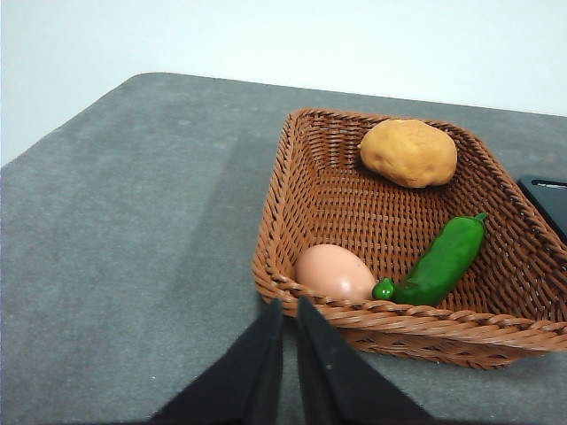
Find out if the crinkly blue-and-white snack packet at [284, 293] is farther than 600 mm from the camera no crinkly blue-and-white snack packet in view
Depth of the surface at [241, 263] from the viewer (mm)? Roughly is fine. 308 mm
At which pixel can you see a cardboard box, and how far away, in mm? no cardboard box in view
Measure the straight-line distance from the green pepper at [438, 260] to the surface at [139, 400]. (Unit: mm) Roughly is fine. 202 mm
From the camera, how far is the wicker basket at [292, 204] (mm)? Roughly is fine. 301 mm
